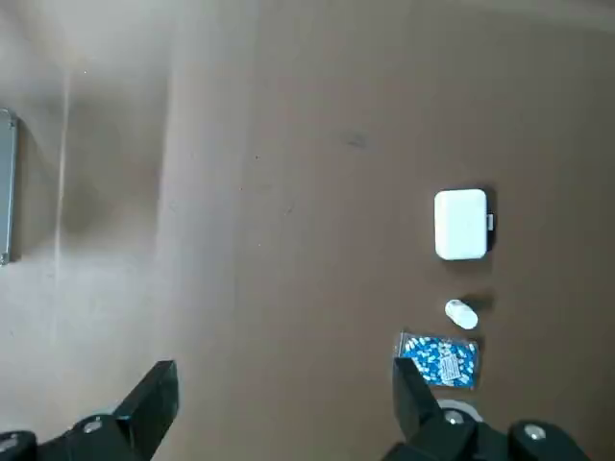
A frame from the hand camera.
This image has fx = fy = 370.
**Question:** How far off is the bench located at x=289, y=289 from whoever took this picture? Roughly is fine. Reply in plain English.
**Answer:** The range from the camera to the bench located at x=289, y=289 is 62 cm.

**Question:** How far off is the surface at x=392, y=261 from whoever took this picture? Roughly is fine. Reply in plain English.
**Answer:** The range from the camera to the surface at x=392, y=261 is 61 cm.

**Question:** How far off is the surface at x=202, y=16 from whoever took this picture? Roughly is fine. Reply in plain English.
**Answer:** The range from the camera to the surface at x=202, y=16 is 57 cm.

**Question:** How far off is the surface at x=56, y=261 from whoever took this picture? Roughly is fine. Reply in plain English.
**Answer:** The range from the camera to the surface at x=56, y=261 is 61 cm.

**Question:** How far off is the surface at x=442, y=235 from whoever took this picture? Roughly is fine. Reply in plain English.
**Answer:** The range from the camera to the surface at x=442, y=235 is 59 cm.

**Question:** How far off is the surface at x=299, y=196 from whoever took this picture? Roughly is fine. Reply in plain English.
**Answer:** The range from the camera to the surface at x=299, y=196 is 60 cm.

